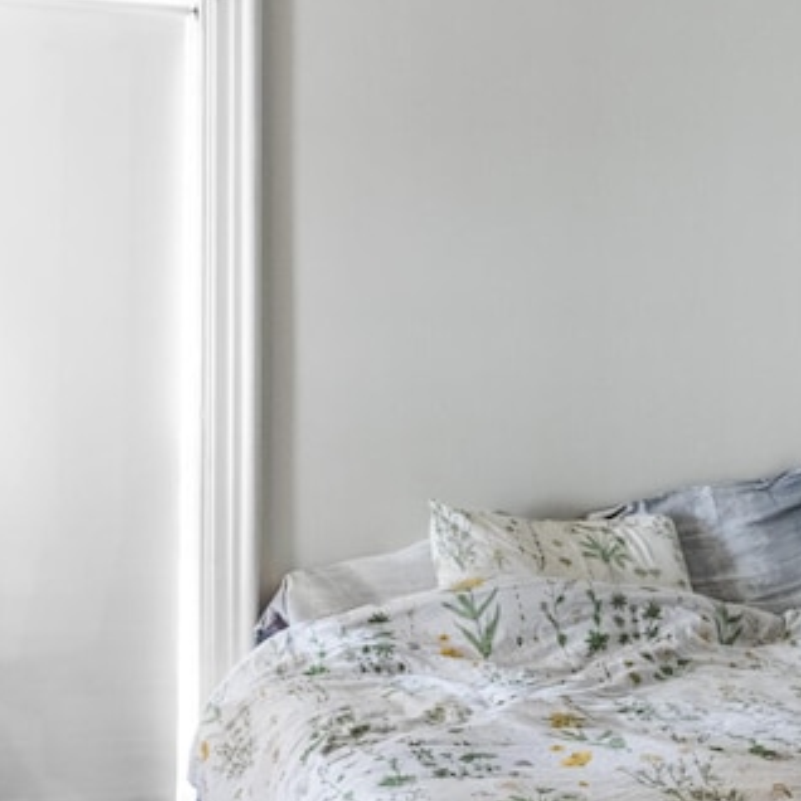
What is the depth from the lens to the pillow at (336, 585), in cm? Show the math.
Opposite edges: (261, 611), (433, 559)
Actual size across the view: about 36.9 cm
Apparent size = sqrt((433 - 261)^2 + (611 - 559)^2) = 180 px
Focal length: about 1710 px
Depth = focal length * actual size / apparent size = 1710 * 36.9 / 180 = 350.6 cm
